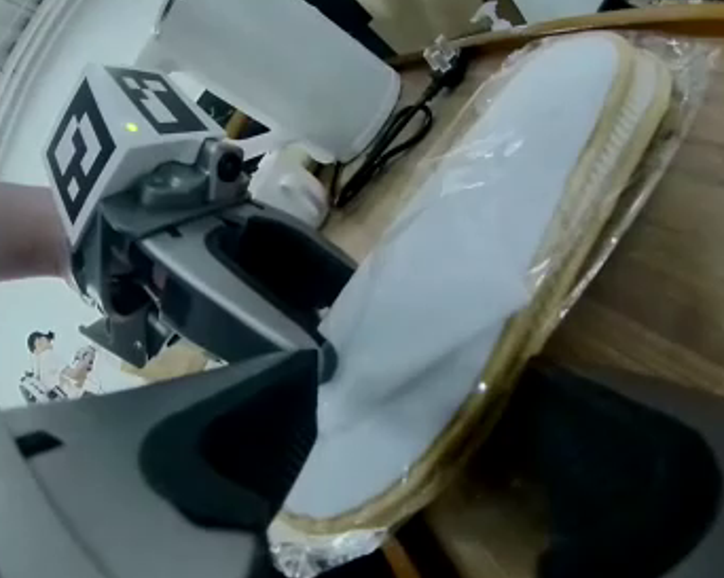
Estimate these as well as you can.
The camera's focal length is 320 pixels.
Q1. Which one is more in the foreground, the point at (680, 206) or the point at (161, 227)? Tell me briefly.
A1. I'd say the point at (680, 206).

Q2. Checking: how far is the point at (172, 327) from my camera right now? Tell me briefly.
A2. Around 13.9 cm.

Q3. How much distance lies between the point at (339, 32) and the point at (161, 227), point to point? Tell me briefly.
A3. It's about 29.4 cm.

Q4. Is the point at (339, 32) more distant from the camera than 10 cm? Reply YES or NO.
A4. YES

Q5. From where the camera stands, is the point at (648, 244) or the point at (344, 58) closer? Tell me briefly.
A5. Looks like the point at (648, 244).

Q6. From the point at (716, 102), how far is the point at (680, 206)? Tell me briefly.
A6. About 5.2 cm apart.

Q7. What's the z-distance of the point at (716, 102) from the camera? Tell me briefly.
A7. It's 6.5 cm away.

